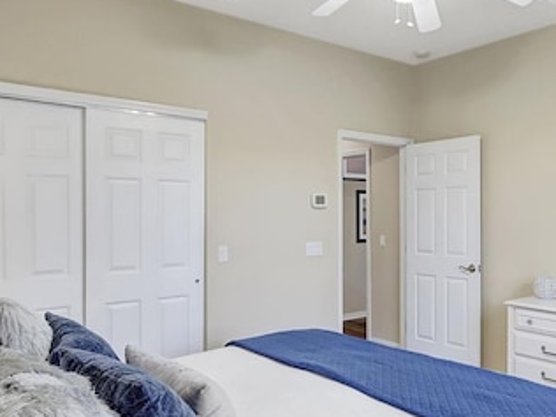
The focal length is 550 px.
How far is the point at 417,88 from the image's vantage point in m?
5.06

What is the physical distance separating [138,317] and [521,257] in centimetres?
282

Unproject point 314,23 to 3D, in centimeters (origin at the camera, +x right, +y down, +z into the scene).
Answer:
(29, -138, 415)

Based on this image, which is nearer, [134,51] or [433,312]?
[134,51]

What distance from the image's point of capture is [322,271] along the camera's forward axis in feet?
14.9

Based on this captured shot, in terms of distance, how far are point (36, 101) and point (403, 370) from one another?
101 inches

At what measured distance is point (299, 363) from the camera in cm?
237

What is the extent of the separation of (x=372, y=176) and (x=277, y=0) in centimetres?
231

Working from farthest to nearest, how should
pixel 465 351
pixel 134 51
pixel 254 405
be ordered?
pixel 465 351 > pixel 134 51 > pixel 254 405

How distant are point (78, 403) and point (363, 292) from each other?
653 centimetres

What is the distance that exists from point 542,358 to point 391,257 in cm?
204

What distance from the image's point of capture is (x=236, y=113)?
13.5 feet

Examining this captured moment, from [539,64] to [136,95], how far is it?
2.91 m

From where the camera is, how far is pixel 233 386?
217 cm

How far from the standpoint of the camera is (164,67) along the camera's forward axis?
384cm

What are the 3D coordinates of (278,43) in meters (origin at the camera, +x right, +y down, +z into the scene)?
(0.03, -1.27, 4.31)

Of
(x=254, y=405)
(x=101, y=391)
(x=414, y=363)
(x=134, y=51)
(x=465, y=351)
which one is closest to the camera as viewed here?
(x=101, y=391)

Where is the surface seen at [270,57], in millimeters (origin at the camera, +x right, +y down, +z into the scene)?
(-35, -1146, 4271)

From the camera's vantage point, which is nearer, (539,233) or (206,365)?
(206,365)

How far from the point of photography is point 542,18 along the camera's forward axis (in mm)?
3771

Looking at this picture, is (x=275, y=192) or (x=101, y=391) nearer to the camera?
(x=101, y=391)

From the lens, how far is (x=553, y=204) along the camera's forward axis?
387 centimetres

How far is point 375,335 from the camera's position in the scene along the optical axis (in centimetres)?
550
